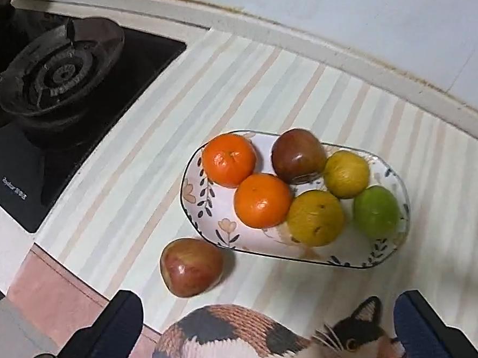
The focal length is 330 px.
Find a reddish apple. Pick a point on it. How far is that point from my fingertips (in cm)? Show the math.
Where the fingertips would meet: pixel (266, 285), depth ≈ 13.1 cm
Reddish apple: pixel (190, 264), depth ≈ 30.5 cm
Forward = object depth - fingertip depth = 30.5 - 13.1 = 17.4 cm
Right of the fingertips ≈ -7.2 cm
Down from the fingertips ≈ 2.8 cm
Total distance = sqrt(forward^2 + right^2 + down^2) = sqrt(17.4^2 + (-7.2)^2 + 2.8^2) = 19.0 cm
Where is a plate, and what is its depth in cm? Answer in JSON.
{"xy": [209, 203], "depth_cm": 38.9}
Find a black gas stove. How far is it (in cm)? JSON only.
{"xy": [20, 106], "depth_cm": 41.4}
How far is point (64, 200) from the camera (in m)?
0.389
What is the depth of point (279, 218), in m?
0.350
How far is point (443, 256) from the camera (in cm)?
38.7
